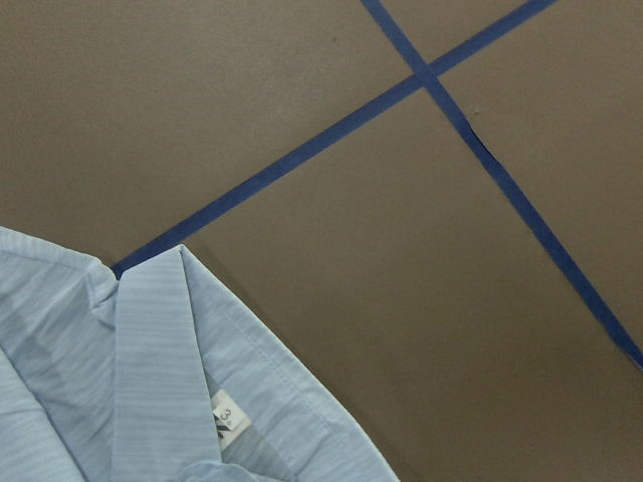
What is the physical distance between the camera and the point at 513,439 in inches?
9.99

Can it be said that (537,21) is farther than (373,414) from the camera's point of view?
Yes

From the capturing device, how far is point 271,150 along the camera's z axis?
0.281 metres

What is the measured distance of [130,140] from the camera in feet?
0.926

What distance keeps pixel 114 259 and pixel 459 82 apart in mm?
233

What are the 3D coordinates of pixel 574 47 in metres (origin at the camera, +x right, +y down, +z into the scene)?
(0.157, -0.120, 0.290)

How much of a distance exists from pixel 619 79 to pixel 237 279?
263mm

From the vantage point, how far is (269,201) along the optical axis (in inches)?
10.86

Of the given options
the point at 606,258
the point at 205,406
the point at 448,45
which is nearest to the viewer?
the point at 205,406

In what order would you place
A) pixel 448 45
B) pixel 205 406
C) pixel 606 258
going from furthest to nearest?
pixel 448 45, pixel 606 258, pixel 205 406

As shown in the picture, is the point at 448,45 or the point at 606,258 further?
the point at 448,45

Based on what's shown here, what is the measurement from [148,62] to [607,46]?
288 millimetres

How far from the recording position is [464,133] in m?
0.281

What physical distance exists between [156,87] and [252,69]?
0.061 meters

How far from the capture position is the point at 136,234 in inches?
10.69

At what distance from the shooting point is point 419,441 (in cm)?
25.4

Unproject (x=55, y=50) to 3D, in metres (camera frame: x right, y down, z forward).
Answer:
(-0.169, -0.119, 0.292)

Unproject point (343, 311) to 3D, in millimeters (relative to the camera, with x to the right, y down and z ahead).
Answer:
(12, 41, 265)

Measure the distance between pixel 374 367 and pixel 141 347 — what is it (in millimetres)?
128

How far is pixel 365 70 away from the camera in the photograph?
289mm

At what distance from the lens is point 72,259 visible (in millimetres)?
268

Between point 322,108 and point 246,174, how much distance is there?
0.201 feet

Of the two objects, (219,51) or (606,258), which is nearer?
(606,258)
